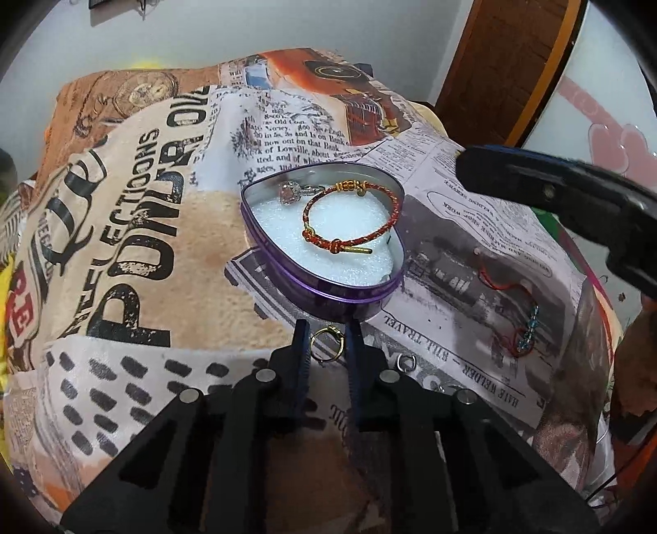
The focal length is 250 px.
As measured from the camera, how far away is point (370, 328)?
0.132 meters

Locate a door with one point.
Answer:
(505,62)

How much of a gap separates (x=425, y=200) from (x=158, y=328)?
20.5 cm

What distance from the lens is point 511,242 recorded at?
0.184 meters

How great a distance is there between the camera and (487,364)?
11.5 centimetres

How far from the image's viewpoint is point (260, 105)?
214 millimetres

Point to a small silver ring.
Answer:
[405, 362]

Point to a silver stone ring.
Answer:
[294,192]

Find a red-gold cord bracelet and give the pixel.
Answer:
[353, 218]

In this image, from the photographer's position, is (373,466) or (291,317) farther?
(291,317)

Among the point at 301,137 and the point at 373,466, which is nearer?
the point at 373,466

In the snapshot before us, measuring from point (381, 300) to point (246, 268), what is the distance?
0.079 metres

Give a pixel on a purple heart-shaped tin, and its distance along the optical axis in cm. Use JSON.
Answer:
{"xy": [329, 288], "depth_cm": 11.2}

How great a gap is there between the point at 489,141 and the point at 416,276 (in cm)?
189.8

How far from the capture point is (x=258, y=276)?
141 mm

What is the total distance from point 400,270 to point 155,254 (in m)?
0.124

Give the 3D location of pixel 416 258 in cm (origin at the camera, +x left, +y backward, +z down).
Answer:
(-5.8, -16.0, -0.4)

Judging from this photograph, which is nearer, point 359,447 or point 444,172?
point 359,447

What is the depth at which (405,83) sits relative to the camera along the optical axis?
4.940 feet

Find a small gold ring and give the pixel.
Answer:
(325, 345)

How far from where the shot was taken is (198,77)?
1.345 ft

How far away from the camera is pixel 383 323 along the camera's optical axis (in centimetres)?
13.3

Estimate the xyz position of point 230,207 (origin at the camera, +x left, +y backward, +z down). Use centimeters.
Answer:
(6.7, -15.9, -3.9)
